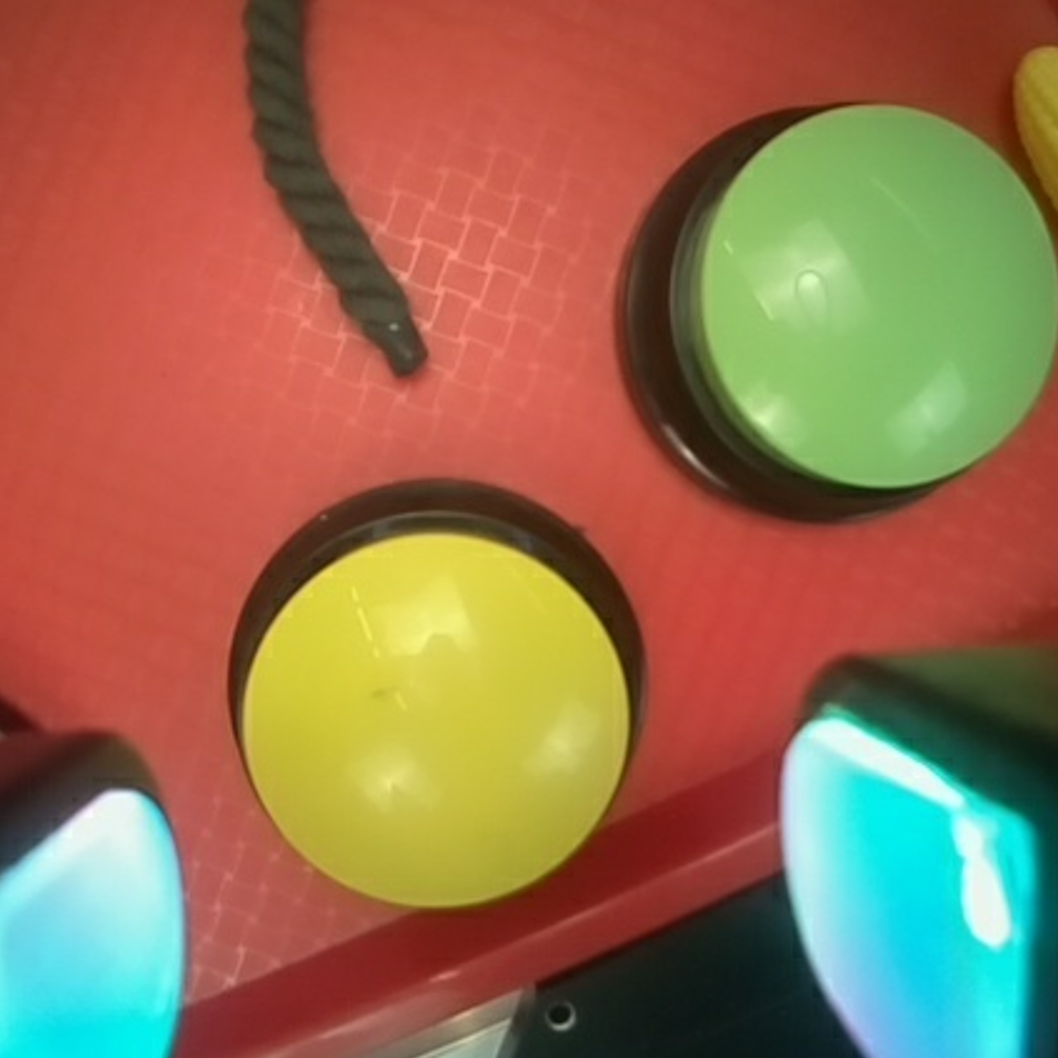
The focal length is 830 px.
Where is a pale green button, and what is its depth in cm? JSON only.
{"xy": [874, 296], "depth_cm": 14.5}
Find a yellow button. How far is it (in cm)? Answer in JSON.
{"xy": [436, 716], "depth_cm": 14.3}
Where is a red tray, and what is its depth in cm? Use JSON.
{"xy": [51, 378], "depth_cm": 17.5}
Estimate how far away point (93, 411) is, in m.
0.175
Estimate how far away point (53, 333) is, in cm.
17.5
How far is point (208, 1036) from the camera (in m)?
0.174
